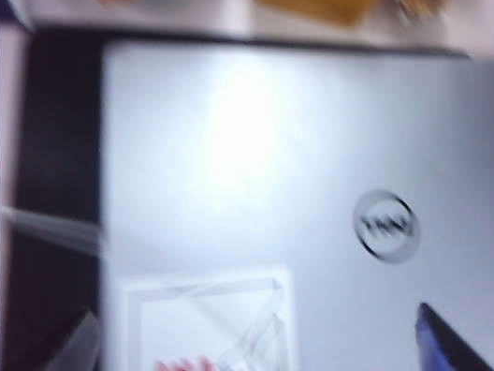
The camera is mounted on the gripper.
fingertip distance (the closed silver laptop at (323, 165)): 17.2 centimeters.
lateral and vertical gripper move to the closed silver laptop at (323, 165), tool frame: Right: 2.0 centimeters; down: 6.8 centimeters.
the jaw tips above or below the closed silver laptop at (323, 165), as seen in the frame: Below.
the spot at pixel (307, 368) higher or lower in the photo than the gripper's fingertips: Lower.
